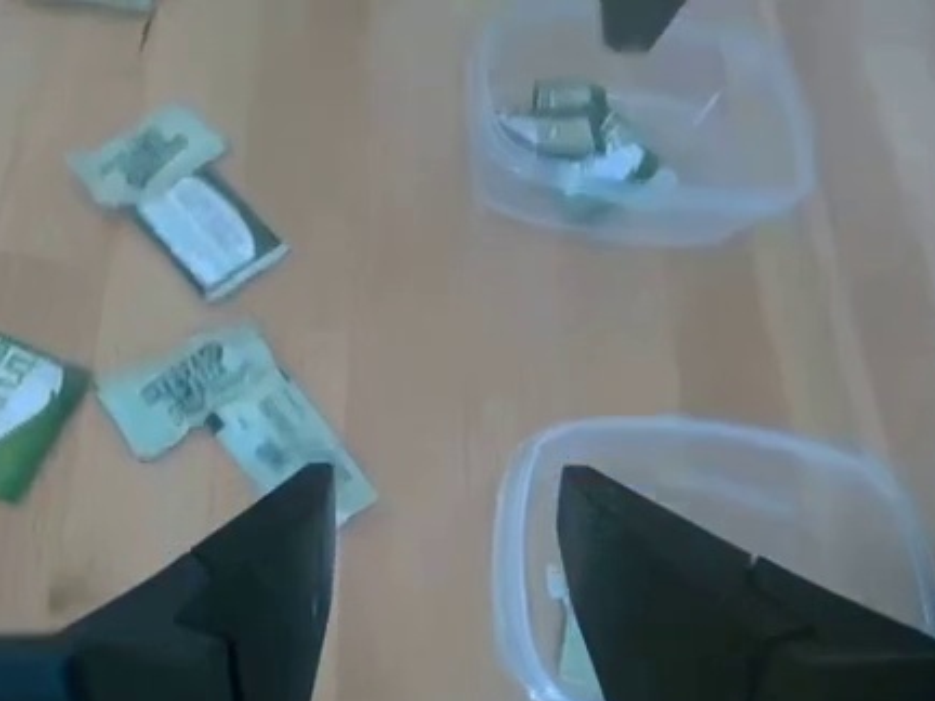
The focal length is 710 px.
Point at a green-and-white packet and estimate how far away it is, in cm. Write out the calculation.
Location: (271, 429)
Edges: (258, 485), (330, 427)
Size in pixels = sqrt((330 - 258)^2 + (485 - 427)^2) = 92 px
Physical size ≈ 3.4 cm
Distance = focal length * physical size / size in pixels = 710 * 3.4 / 92 = 26.2 cm
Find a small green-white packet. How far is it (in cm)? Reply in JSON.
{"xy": [16, 397], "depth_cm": 24.7}
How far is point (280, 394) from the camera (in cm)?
26.3
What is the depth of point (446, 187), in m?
0.312
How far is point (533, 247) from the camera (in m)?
0.308
